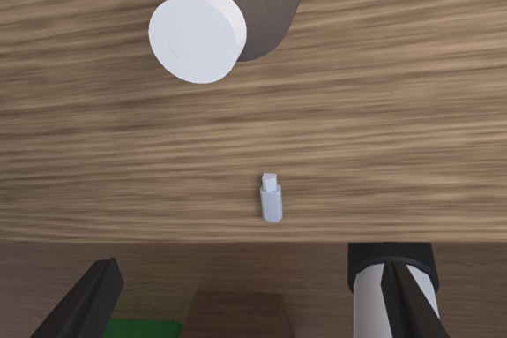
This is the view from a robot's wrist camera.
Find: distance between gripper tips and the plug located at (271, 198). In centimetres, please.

26.0cm

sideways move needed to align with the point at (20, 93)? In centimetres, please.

22.9cm to the left

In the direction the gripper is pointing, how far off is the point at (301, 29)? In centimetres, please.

20.5cm

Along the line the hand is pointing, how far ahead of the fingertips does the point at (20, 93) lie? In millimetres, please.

241mm

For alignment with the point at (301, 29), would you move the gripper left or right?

right

